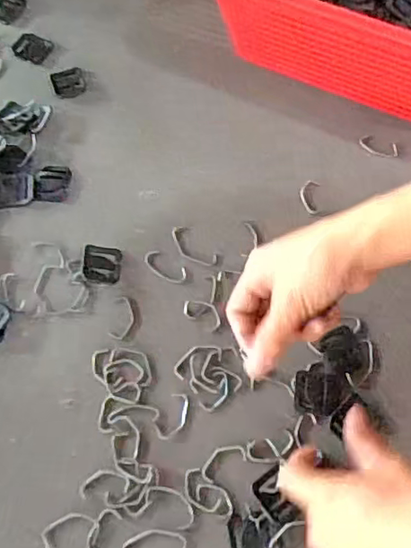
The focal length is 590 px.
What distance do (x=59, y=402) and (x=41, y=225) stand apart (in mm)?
149

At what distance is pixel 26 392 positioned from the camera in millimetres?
465

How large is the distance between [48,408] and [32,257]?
0.406 ft

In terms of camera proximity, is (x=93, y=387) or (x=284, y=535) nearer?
(x=284, y=535)

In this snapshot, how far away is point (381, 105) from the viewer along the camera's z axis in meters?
0.53

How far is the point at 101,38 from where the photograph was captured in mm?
589

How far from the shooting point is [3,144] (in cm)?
53.3

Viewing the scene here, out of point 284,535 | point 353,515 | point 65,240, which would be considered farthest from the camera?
point 65,240

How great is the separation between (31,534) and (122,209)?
251mm

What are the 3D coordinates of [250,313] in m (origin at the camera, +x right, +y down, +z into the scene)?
(0.031, 0.026, 0.403)

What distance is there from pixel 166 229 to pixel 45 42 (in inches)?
9.56

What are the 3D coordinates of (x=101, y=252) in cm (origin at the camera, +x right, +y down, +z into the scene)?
(-8.5, -1.9, 49.7)

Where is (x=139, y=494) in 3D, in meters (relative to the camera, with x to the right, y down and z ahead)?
(-0.045, 0.152, 0.432)

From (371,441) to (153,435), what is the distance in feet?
0.52

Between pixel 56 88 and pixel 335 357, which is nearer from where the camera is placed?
pixel 335 357

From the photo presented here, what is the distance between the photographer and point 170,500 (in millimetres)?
429

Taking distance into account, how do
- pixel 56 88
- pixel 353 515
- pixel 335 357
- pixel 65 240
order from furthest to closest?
pixel 56 88, pixel 65 240, pixel 335 357, pixel 353 515

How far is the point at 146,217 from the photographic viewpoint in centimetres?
51.2

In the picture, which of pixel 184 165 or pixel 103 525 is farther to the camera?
pixel 184 165

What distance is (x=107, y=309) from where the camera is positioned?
0.48m

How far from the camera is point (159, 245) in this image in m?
0.50

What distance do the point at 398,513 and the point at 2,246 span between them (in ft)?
1.19

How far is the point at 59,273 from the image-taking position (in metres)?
0.49
